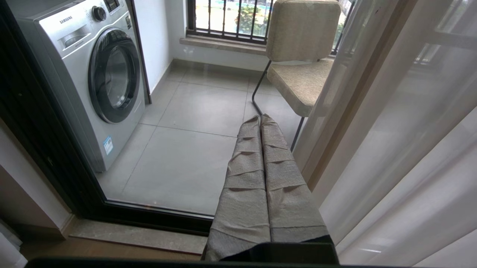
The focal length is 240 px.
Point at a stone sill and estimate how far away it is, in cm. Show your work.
Location: (130, 235)
Opposite edges: (136, 245), (139, 227)
Size in pixels = √((139 - 136)² + (245 - 227)²) = 18 px
Actual size ≈ 7.6 cm
Distance from the camera = focal length × actual size / size in pixels = 240 × 7.6 / 18 = 101.3 cm
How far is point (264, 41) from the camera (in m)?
2.009
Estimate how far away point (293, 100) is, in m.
1.347
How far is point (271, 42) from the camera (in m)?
1.549
